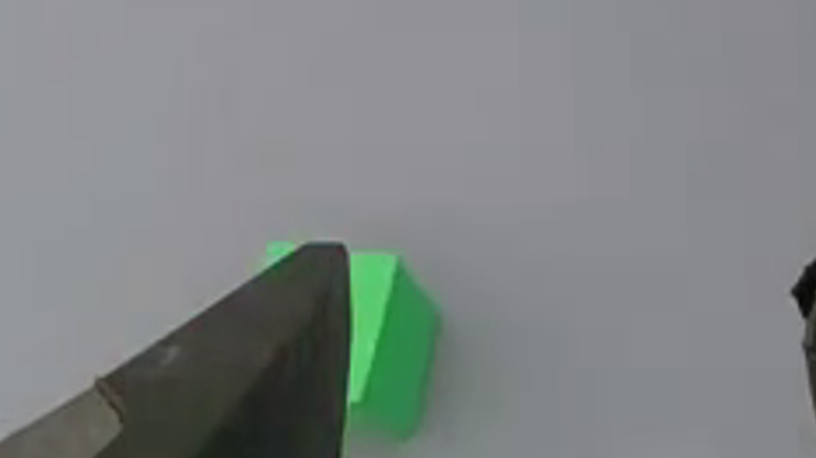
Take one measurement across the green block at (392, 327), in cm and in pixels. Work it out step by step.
Real size: about 3.7 cm
Endpoints: (390, 434), (395, 253)
Apparent size = sqrt((395 - 390)^2 + (434 - 253)^2) = 181 px
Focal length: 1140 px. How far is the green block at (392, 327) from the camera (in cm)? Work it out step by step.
Distance from the camera = focal length * real size / apparent size = 1140 * 3.7 / 181 = 23.3 cm
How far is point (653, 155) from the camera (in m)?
0.25
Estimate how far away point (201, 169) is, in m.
0.28
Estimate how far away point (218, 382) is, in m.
0.08
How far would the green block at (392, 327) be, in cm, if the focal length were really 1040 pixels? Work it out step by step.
Distance from the camera = focal length * real size / apparent size = 1040 * 3.7 / 181 = 21.3 cm
